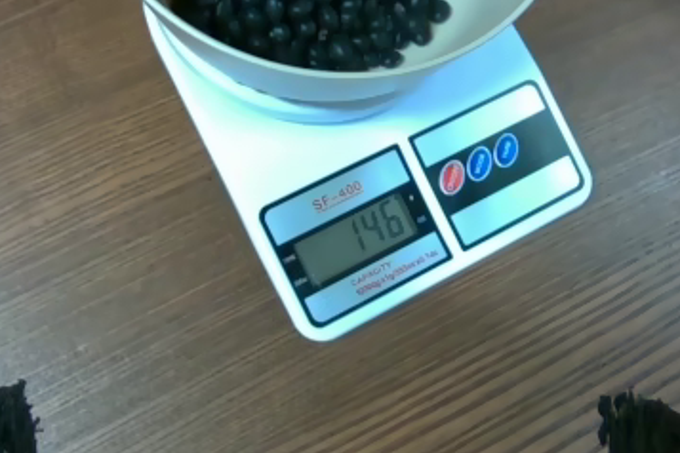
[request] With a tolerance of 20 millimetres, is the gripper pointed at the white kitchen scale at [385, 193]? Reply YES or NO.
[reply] NO
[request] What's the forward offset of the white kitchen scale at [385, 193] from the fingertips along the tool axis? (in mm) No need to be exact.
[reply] Along where the gripper points, the separation between its tips and the white kitchen scale at [385, 193] is 172 millimetres.
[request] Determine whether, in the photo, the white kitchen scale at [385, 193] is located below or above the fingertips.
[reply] In the photo, the white kitchen scale at [385, 193] is above the fingertips.
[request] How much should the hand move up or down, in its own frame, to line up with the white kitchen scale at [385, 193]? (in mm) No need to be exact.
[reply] The up/down move of the end effector in its own frame that lines it up with the white kitchen scale at [385, 193] is 40 millimetres down.
